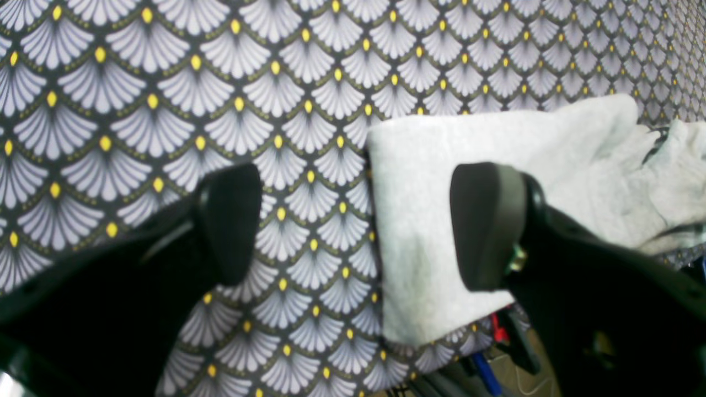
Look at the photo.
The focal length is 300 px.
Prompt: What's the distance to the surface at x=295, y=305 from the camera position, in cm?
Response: around 17.5cm

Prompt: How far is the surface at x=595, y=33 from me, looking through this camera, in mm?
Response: around 264mm

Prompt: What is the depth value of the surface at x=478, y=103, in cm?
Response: around 21.9cm

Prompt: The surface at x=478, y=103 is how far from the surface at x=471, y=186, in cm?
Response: around 15.8cm

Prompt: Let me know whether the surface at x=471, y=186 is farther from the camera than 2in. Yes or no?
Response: yes

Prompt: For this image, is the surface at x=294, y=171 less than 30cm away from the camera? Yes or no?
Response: yes

